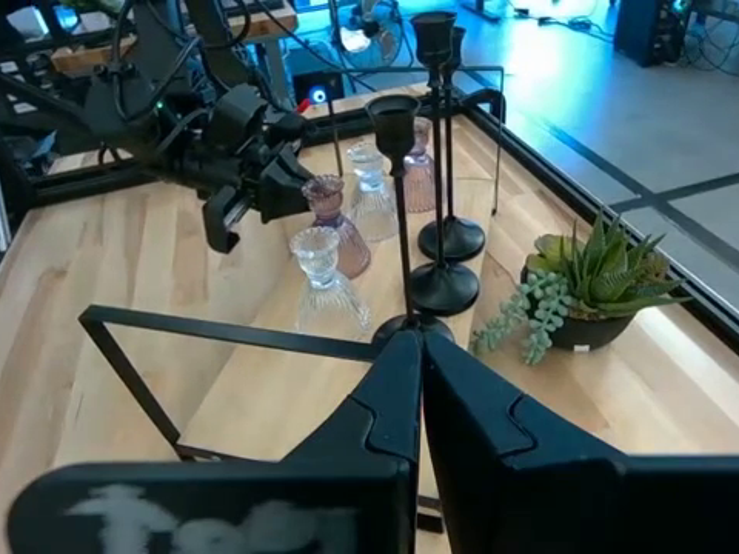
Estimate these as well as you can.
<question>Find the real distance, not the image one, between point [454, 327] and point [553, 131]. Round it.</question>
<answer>The distance is about 251 cm.</answer>
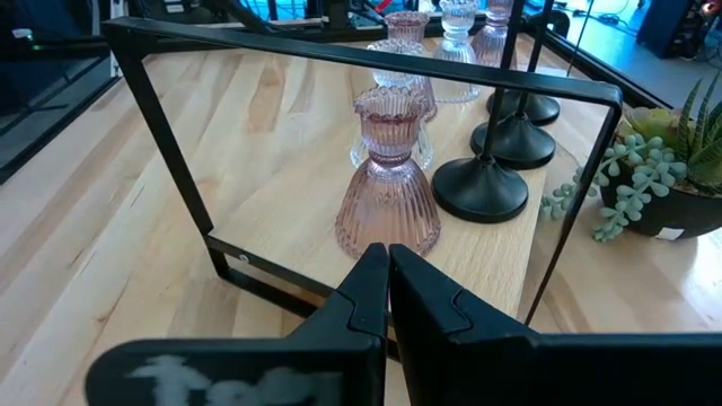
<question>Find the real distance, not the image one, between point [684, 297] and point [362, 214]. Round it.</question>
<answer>The distance is about 23 cm.</answer>
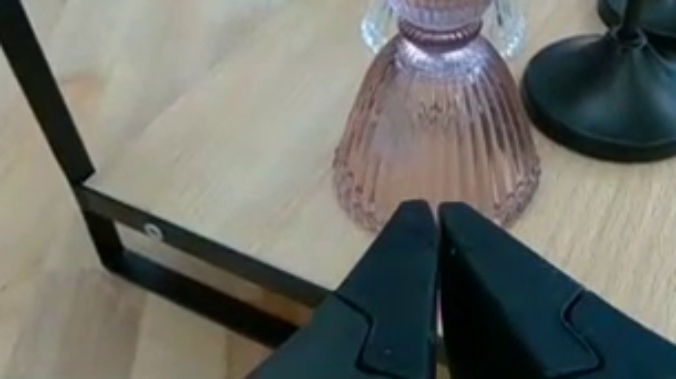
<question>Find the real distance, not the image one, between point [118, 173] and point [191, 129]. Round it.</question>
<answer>The distance is about 3 cm.</answer>
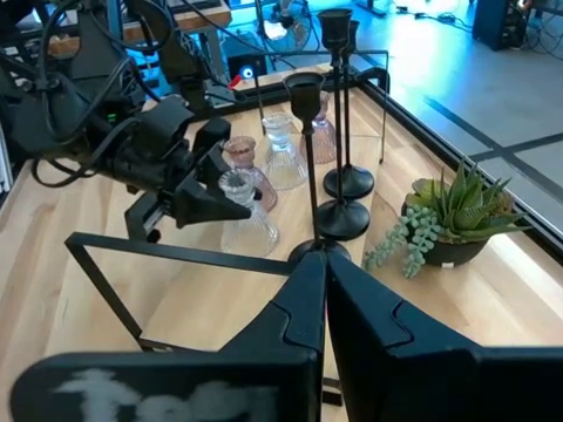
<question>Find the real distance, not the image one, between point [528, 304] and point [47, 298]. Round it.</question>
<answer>The distance is about 57 cm.</answer>
